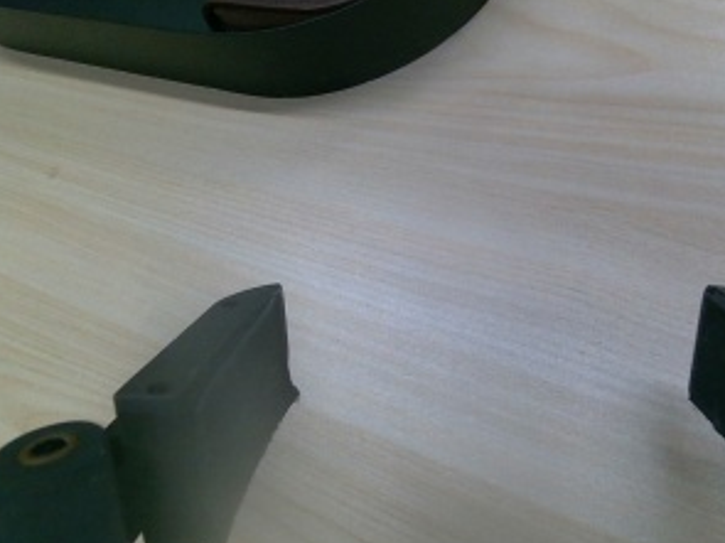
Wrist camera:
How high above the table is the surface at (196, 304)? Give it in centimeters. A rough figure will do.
The surface at (196, 304) is 0 centimetres above the table.
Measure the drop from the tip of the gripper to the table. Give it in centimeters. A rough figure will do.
The tool tip's height over the table is 3 centimetres.
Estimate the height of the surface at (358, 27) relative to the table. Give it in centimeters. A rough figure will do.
Measured up from the table, the surface at (358, 27) is at 2 centimetres.
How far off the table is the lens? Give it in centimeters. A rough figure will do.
The lens's height over the table is 13 centimetres.
